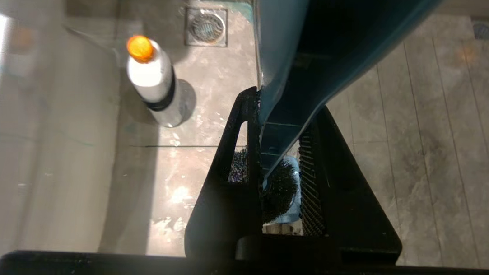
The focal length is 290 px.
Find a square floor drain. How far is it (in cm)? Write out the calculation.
Position in the image: (205, 28)
Opposite edges: (185, 26), (226, 28)
Span in pixels = √((226 − 185)² + (28 − 26)²) = 41 px
True span ≈ 9.4 cm
Depth = focal length × true span ÷ span in pixels = 290 × 9.4 ÷ 41 = 66.5 cm
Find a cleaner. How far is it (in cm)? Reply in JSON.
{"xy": [149, 66], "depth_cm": 38.8}
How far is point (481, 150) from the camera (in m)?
0.652
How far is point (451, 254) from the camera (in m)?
0.586
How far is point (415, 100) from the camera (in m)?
0.668
